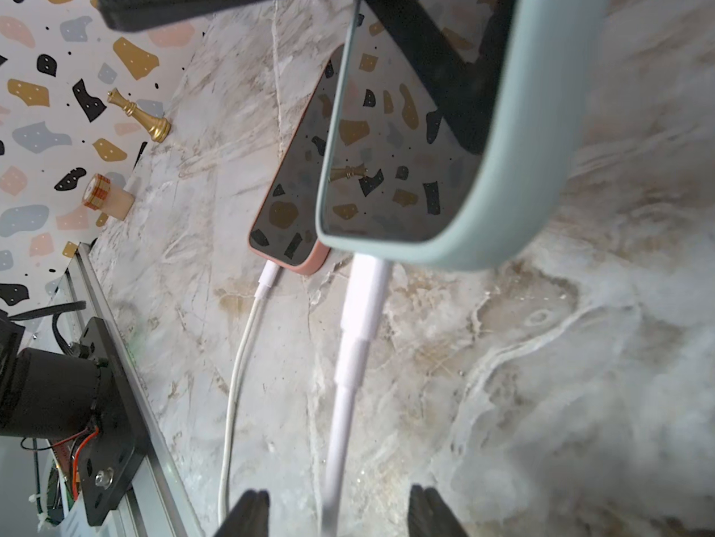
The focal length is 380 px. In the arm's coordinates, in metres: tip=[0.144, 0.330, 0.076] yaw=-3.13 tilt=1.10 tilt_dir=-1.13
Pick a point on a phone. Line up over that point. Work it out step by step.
Phone: pixel (282, 238)
Where the gripper would land: (450, 508)
Error right in the picture ≈ -0.083 m
Error up in the picture ≈ 0.134 m
Picture right, in the arm's axes = (cos(yaw), sin(yaw)) = (cos(-3.13), sin(-3.13)) = (-1.000, -0.012)
Picture up, in the arm's axes = (-sin(yaw), cos(yaw)) = (0.012, -1.000)
Move = error right × picture right + error up × picture up = -0.083 × (-1.000, -0.012) + 0.134 × (0.012, -1.000) = (0.085, -0.133) m
Target = tip + move = (0.144, 0.330) + (0.085, -0.133) = (0.229, 0.197) m
Distance to move = √(0.085² + (-0.133)²) = 0.158 m
Lined up before the move (within 0.02 m)? 0.158 ≥ 0.02, so no
